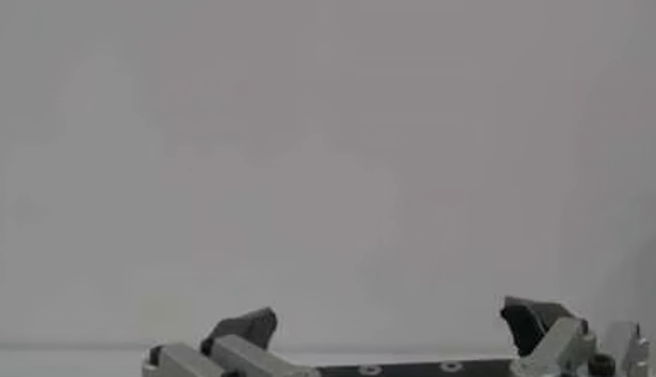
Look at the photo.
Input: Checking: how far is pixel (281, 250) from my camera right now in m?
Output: about 0.585 metres
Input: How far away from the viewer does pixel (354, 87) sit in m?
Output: about 0.550 metres
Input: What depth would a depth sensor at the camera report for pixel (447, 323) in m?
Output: about 0.583 metres
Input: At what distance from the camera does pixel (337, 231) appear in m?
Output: about 0.577 metres
